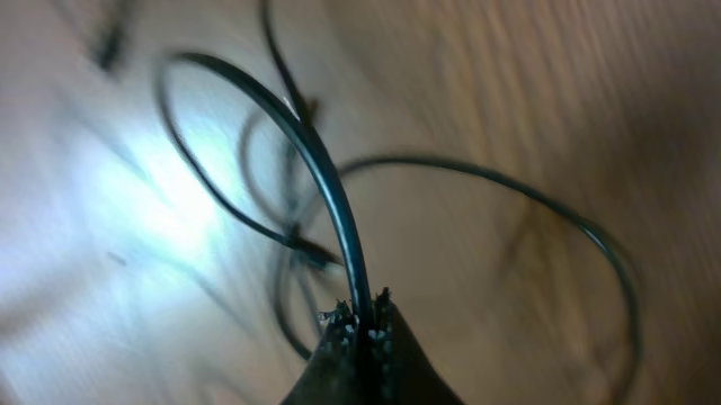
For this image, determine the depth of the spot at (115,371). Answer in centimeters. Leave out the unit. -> 25.7
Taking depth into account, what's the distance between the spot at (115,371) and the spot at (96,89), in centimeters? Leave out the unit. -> 19.4
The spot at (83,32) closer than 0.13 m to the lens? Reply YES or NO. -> NO.
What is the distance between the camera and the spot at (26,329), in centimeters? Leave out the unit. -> 25.5
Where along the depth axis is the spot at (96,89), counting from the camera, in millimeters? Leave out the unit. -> 228
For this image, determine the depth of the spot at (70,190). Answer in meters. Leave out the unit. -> 0.239
